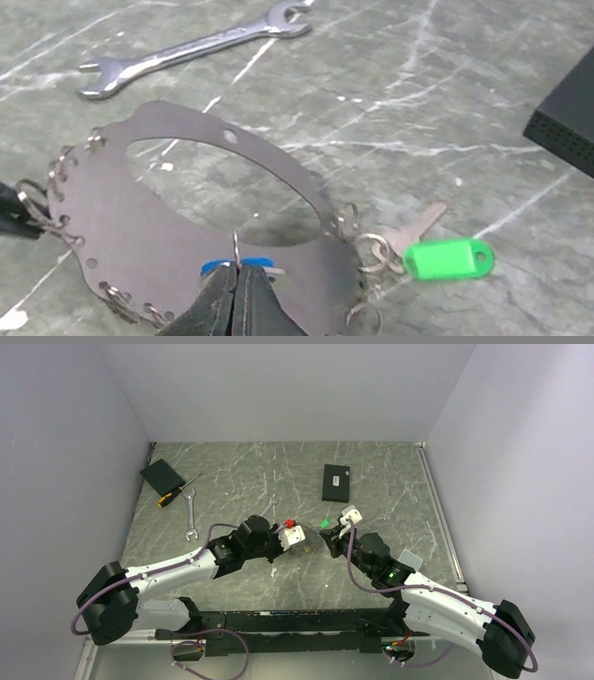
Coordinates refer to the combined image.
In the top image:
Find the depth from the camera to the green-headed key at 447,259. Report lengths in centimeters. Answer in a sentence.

From where the picture was taken, the green-headed key at 447,259 is about 30.1 cm away.

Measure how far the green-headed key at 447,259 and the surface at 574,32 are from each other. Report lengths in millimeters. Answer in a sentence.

The segment joining the green-headed key at 447,259 and the surface at 574,32 has a length of 205 mm.

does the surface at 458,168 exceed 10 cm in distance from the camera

Yep.

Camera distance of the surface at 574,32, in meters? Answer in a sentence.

From the viewpoint of this photo, the surface at 574,32 is 0.402 m away.

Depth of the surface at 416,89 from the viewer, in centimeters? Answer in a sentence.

The surface at 416,89 appears at a camera distance of 37.9 cm.

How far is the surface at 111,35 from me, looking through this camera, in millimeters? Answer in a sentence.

Relative to the camera, the surface at 111,35 sits at a depth of 416 mm.

